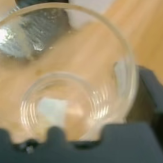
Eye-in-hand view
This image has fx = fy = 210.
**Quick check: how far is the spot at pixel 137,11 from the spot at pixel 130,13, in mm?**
approx. 12 millimetres

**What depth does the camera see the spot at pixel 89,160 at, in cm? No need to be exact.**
approx. 5 centimetres

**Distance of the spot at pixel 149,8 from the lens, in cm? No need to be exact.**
approx. 32 centimetres

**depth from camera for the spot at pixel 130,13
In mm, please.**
approx. 318 millimetres

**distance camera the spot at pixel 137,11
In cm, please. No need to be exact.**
approx. 32 centimetres

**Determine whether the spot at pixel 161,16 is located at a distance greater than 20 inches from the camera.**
no

